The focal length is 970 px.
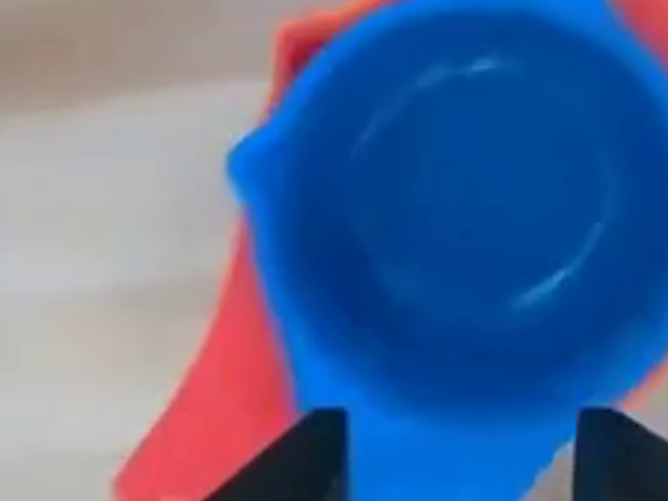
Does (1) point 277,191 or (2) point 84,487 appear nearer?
(1) point 277,191

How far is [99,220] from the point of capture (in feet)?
0.794

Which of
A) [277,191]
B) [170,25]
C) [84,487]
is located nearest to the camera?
[277,191]

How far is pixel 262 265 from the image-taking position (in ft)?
0.537

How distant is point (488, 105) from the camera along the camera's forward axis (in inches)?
6.42

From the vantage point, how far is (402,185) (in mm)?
171

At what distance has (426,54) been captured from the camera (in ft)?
0.527

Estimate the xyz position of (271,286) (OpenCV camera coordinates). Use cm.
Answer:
(-1.0, 0.6, 16.4)

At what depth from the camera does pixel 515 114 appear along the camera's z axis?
0.162 meters

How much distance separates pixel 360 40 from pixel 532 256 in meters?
0.048

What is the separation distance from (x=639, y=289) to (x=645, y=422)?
7.2cm

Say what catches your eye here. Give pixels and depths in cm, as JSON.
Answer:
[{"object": "blue cup", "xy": [497, 208], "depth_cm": 16.7}, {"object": "red cup", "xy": [191, 425], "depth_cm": 19.1}]

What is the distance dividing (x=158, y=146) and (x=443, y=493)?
0.369ft

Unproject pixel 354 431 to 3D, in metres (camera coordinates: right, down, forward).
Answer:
(0.004, 0.032, 0.167)

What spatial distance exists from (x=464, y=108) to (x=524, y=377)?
0.048m

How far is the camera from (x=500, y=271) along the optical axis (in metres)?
0.170

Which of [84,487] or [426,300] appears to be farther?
[84,487]

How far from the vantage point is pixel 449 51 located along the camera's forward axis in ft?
0.524
